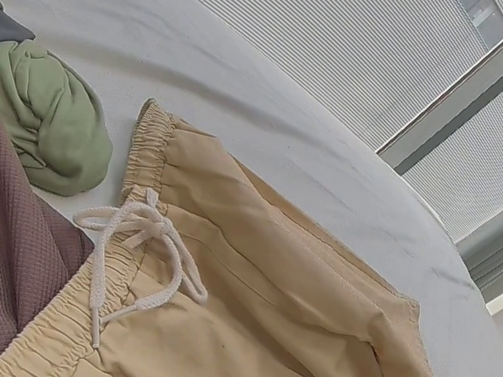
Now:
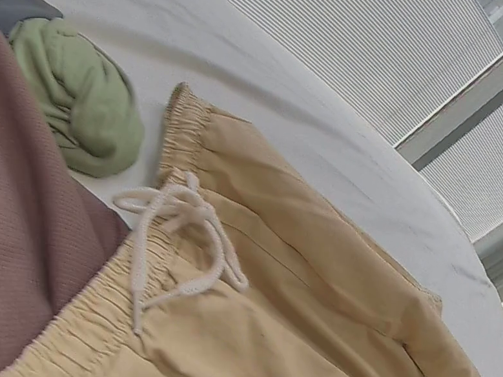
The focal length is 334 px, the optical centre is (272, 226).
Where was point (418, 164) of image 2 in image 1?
[401, 168]
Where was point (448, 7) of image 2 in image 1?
[429, 11]
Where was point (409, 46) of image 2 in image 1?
[390, 50]
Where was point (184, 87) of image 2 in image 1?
[151, 103]
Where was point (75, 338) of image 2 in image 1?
[35, 354]
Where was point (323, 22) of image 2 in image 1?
[304, 28]
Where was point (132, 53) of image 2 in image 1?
[105, 69]
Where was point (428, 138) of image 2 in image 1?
[411, 141]
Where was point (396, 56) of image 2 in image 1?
[378, 61]
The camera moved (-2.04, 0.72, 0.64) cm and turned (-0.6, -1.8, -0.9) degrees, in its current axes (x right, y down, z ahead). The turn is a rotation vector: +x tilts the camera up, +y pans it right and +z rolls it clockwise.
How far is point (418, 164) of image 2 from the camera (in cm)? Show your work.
Same point in image 1: (401, 168)
Lens distortion: too large to triangulate
Depth ~ 139.5 cm
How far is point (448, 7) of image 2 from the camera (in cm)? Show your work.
Same point in image 1: (429, 11)
Lens distortion: too large to triangulate
Depth ~ 103.4 cm
